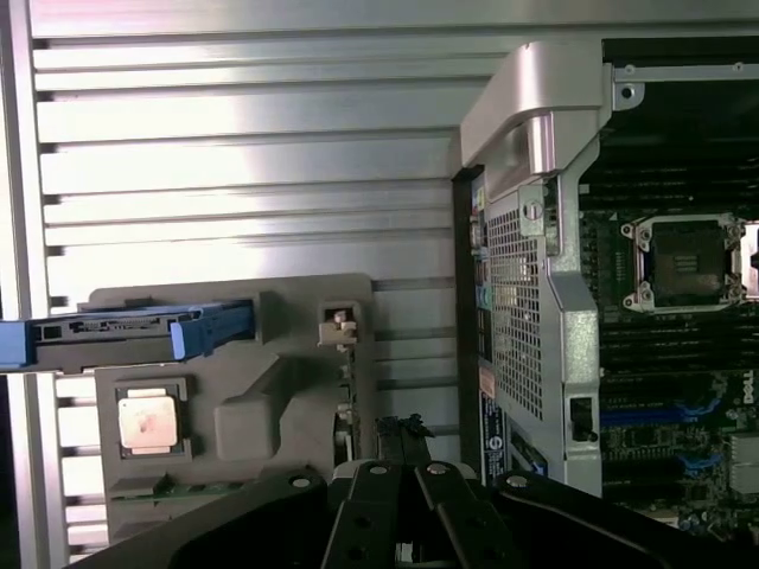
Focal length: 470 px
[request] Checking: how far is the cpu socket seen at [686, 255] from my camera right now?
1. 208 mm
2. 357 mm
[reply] 2. 357 mm
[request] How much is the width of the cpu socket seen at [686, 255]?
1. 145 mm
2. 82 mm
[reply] 2. 82 mm
